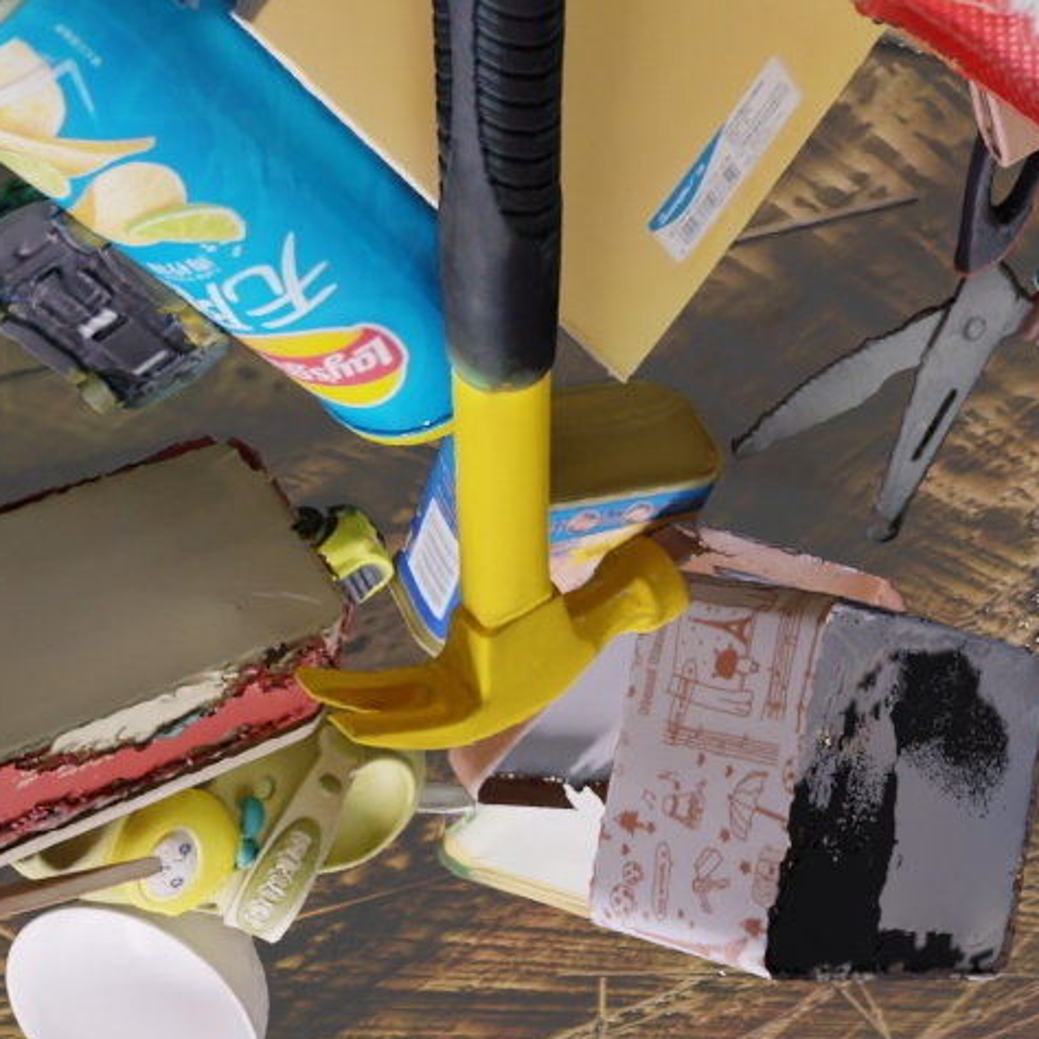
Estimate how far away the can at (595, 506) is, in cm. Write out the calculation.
Edges: (393, 593), (718, 444)
Actual size ≈ 12.6 cm
Size in the image = √((718 − 393)² + (593 − 444)²) = 358 px
Focal length ≈ 2010 px
Distance = focal length × actual size / size in the image = 2010 × 12.6 / 358 = 70.7 cm
